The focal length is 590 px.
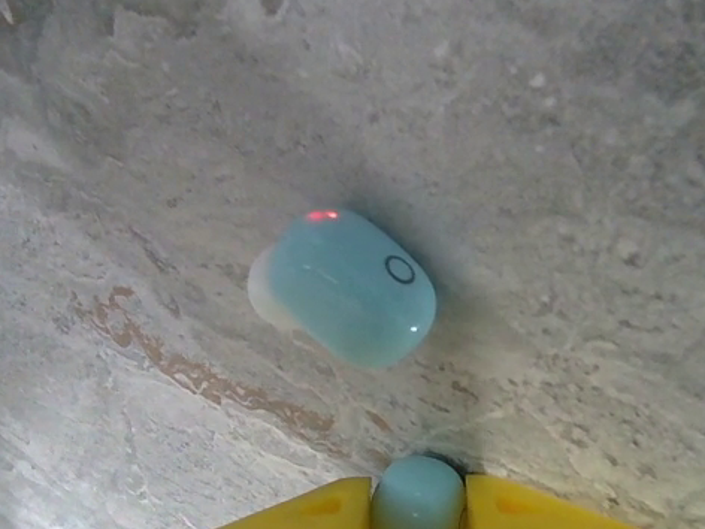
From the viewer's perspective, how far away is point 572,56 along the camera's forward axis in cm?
5.4

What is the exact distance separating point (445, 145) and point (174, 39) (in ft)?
0.137

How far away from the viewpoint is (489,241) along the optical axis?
6.8cm

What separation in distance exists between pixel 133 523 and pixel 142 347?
0.091 metres

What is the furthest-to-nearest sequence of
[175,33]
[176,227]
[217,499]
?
1. [217,499]
2. [176,227]
3. [175,33]

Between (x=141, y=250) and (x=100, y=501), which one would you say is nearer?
(x=141, y=250)

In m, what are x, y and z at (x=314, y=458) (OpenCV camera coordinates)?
(-0.007, 0.037, 0.112)

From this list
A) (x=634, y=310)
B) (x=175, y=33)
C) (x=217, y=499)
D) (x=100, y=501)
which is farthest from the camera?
(x=100, y=501)

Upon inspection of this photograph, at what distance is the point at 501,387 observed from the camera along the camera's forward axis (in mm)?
77

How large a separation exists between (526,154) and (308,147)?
1.15 inches

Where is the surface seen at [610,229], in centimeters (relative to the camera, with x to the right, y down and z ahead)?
(2.7, -0.4, 5.9)

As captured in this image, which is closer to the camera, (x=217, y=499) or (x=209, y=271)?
(x=209, y=271)

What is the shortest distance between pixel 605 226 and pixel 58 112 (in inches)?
3.64

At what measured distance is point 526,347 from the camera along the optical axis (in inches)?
2.82

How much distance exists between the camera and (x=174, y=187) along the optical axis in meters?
0.097

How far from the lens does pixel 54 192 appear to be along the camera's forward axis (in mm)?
119

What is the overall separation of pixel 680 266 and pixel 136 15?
7.7 centimetres

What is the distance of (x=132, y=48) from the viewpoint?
88mm

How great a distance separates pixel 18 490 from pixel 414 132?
0.257 m

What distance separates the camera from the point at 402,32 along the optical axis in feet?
0.206

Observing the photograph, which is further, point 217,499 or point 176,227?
point 217,499

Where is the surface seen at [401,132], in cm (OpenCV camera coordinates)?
(0.6, -1.5, 6.8)

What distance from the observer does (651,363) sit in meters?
0.063
